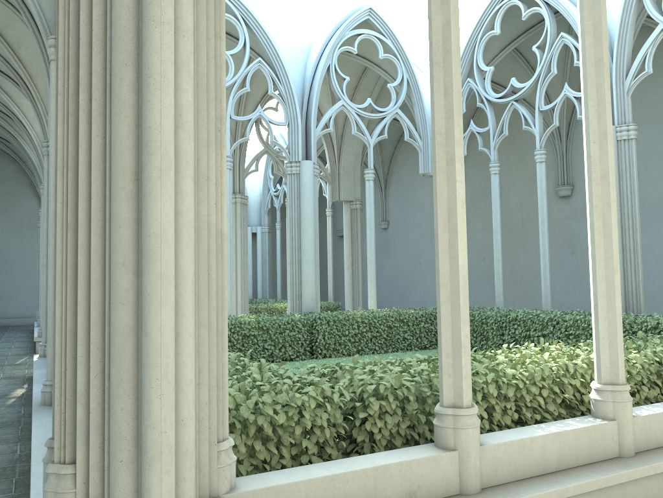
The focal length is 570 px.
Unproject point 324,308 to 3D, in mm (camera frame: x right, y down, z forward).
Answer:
(-210, 1854, 17777)

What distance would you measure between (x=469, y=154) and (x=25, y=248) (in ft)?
62.6

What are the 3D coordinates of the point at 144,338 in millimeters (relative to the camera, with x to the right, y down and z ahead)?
(-713, 341, 2183)

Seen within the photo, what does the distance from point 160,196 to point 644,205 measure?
14.3 meters

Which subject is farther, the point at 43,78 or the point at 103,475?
the point at 43,78

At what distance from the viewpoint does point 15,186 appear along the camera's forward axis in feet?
81.9

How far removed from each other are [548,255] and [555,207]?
18.4 ft

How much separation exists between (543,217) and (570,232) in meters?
5.08

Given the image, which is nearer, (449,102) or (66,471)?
(66,471)

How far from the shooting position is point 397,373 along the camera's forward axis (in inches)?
146

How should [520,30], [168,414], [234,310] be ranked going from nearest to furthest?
[168,414]
[520,30]
[234,310]

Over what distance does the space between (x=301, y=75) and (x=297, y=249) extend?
3949 mm

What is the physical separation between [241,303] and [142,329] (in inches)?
550

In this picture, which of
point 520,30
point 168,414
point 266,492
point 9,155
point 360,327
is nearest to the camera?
point 168,414

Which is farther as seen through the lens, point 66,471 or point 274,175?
point 274,175

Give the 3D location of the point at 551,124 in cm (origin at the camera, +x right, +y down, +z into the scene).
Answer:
(613, -347, 1600)

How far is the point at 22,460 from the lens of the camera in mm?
5017

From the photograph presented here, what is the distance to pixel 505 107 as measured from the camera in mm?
17971

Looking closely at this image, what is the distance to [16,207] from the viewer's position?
24938mm

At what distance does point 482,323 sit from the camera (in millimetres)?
11206

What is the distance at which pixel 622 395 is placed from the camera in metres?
3.67

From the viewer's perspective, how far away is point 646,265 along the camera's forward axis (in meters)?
13.8

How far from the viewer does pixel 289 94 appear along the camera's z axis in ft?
39.5
